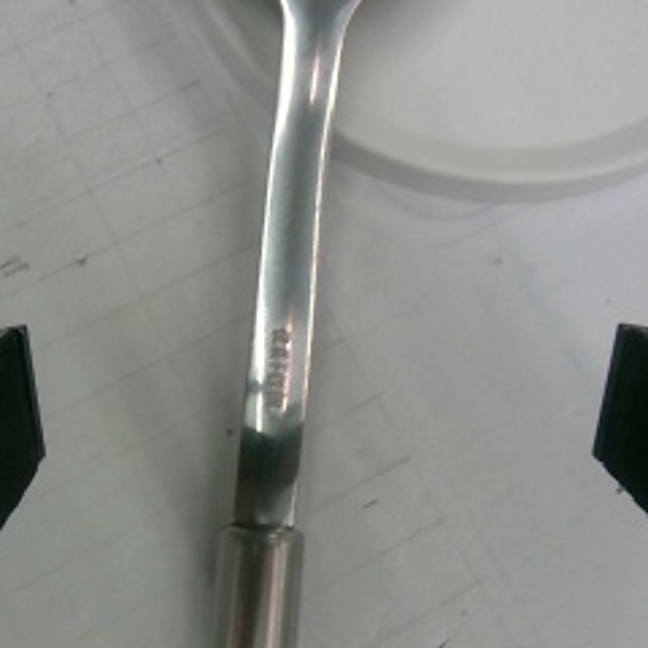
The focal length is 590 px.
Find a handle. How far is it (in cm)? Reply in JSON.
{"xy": [260, 552], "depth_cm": 15.6}
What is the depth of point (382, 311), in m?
0.179
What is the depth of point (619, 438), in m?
0.089
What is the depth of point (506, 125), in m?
0.181
